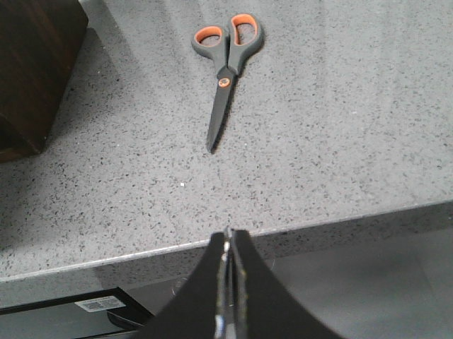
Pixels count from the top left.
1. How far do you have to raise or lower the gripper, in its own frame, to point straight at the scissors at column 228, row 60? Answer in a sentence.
It's 4.5cm up.
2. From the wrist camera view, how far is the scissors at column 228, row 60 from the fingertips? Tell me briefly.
Something like 26.1cm.
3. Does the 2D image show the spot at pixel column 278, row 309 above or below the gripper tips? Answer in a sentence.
In the 2D image, the spot at pixel column 278, row 309 is below the gripper tips.
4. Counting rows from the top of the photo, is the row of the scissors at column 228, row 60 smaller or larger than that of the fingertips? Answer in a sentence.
The row number is smaller for the scissors at column 228, row 60.
